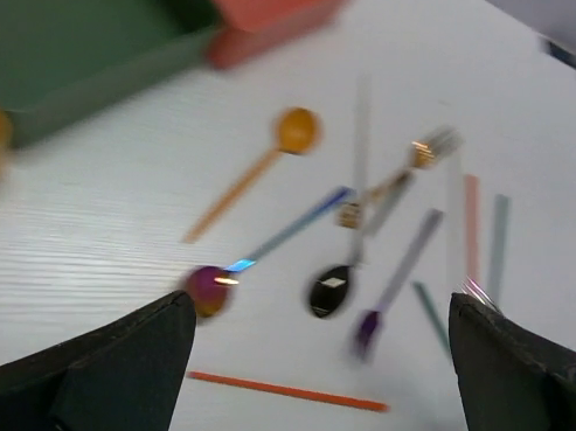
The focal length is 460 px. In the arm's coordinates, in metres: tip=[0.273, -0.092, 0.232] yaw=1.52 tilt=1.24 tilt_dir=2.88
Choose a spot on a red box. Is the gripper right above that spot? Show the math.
Red box: pixel (270, 6)
Spot straight below the gripper: (172, 349)
Gap right in the image ≈ 0.059 m
Gap up in the image ≈ 0.342 m
Image right, in the arm's axes = (cos(yaw), sin(yaw)) = (cos(1.52), sin(1.52)) = (0.051, 0.999)
Image up, in the arm's axes = (-sin(yaw), cos(yaw)) = (-0.999, 0.051)
Move = gap right · image right + gap up · image up = 0.059 · (0.051, 0.999) + 0.342 · (-0.999, 0.051) = (-0.339, 0.076) m
Goal = tip + move = (0.273, -0.092) + (-0.339, 0.076) = (-0.066, -0.016) m
Length of the move = √((-0.339)² + 0.076²) = 0.347 m
Lined up (within 0.02 m)? 0.347 ≥ 0.02, so no
